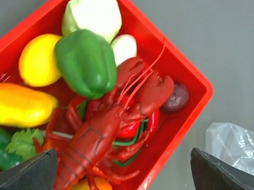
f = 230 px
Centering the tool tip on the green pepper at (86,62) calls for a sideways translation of 47 mm to the left.
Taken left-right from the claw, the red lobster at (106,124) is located 22 mm to the left.
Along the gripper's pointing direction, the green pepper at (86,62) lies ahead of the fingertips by 163 mm.
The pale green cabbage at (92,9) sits 256 mm from the gripper's fingertips.
